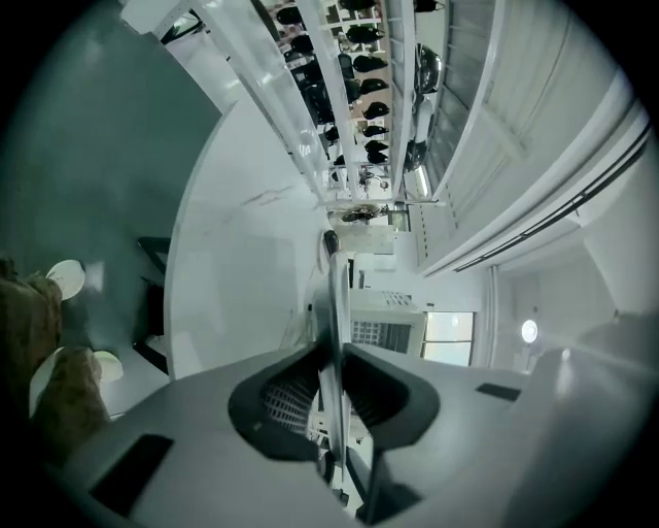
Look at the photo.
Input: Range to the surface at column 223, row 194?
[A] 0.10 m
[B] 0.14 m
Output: [B]
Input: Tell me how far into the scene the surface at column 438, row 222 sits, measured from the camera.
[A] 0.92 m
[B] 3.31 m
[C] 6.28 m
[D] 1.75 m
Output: [B]
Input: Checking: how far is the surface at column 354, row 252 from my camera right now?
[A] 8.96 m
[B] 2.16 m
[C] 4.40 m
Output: [C]
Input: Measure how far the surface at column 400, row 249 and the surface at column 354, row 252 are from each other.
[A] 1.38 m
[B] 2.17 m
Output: [A]
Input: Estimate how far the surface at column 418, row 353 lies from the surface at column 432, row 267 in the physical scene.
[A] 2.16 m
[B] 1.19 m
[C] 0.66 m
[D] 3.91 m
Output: [D]
